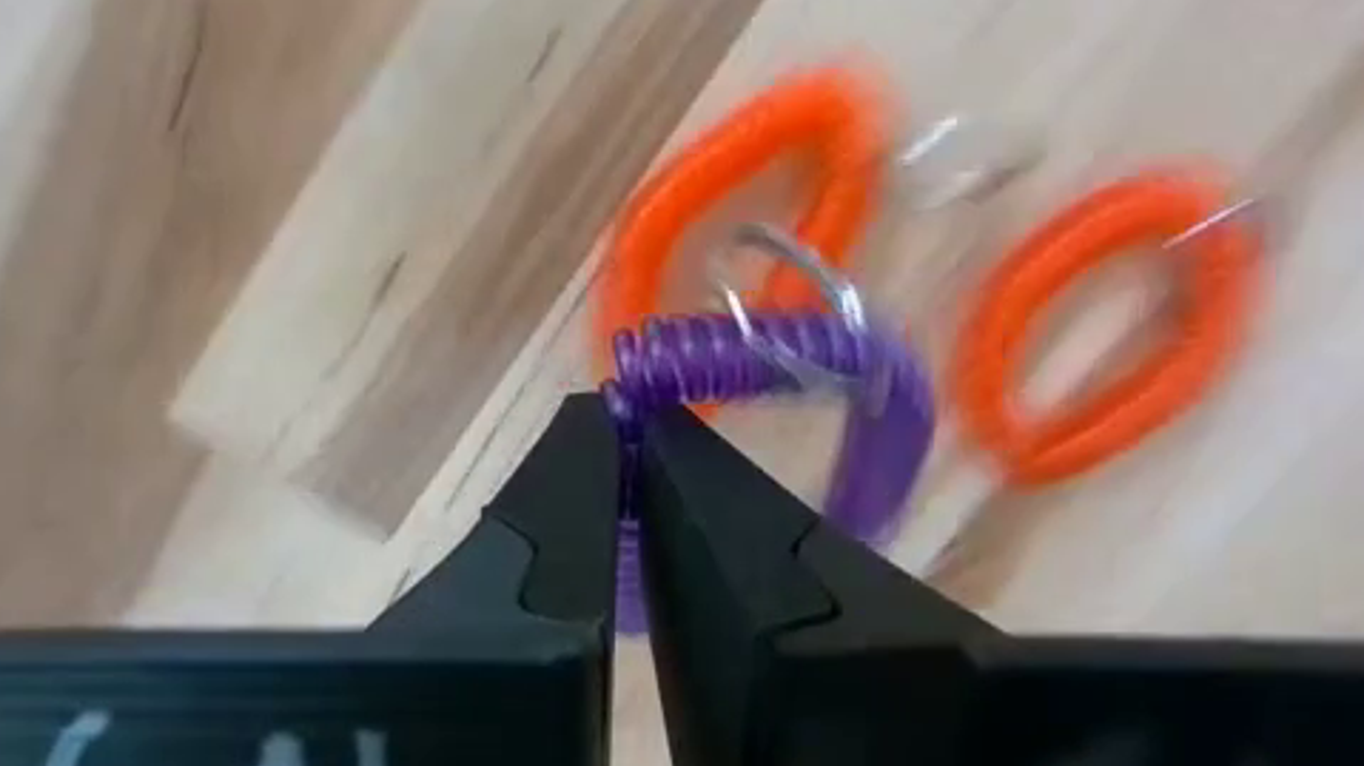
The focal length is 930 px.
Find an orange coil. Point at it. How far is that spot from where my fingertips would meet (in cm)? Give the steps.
Where the fingertips would meet: at (640, 450), depth ≈ 11.0 cm
Orange coil: at (1157, 206), depth ≈ 14.9 cm
Ahead = object depth - fingertip depth = 14.9 - 11.0 = 3.9 cm
Right of the fingertips ≈ 8.8 cm
Down from the fingertips ≈ -3.2 cm
Distance = √(ahead² + right² + down²) = √(3.9² + 8.8² + (-3.2)²) = 10.1 cm
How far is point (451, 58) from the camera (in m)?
0.139
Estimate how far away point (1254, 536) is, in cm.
16.8
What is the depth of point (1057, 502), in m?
0.163
